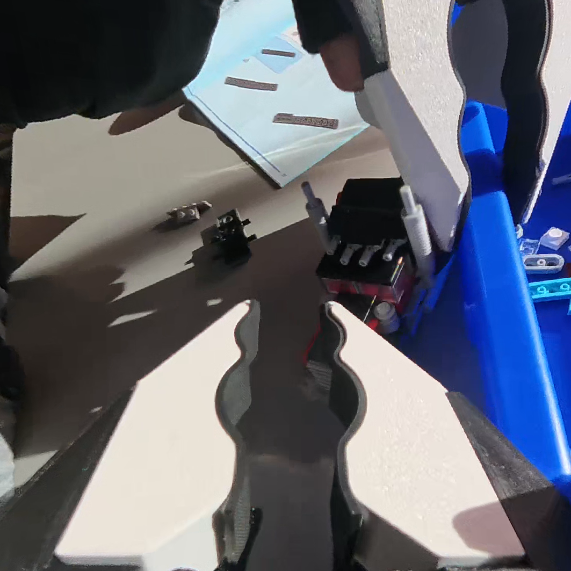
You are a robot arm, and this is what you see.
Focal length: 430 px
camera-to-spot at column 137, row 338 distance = 0.260 metres
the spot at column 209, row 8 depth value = 0.261 metres
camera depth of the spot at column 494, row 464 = 0.074 metres
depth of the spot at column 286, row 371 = 0.205 metres
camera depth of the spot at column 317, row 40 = 0.157 metres
